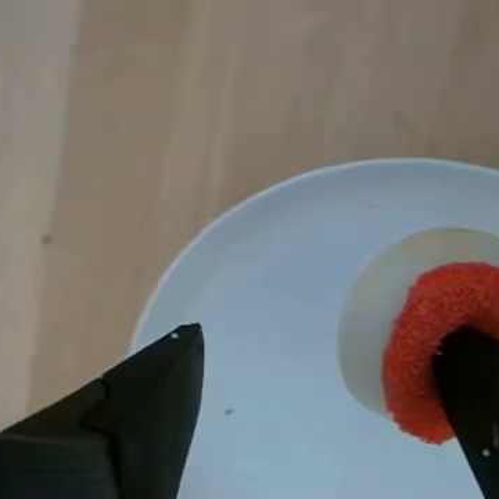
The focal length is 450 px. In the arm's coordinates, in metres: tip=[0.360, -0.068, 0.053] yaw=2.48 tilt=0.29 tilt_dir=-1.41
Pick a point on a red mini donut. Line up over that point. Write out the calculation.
Red mini donut: pixel (442, 301)
Spot straight below the gripper: (332, 285)
Gap right in the image ≈ 0.028 m
Gap up in the image ≈ 0.011 m, ignoring height (the point only appears below the landing spot because of the viewpoint)
Image right, in the arm's axes = (cos(yaw), sin(yaw)) = (cos(2.48), sin(2.48)) = (-0.789, 0.614)
Image up, in the arm's axes = (-sin(yaw), cos(yaw)) = (-0.614, -0.789)
Move = gap right · image right + gap up · image up = 0.028 · (-0.789, 0.614) + 0.011 · (-0.614, -0.789) = (-0.029, 0.009) m
Goal = tip + move = (0.360, -0.068) + (-0.029, 0.009) = (0.331, -0.059) m
Distance to move = √((-0.029)² + 0.009²) = 0.030 m
Lined up before moving (within 0.02 m)? 0.030 ≥ 0.02, so no
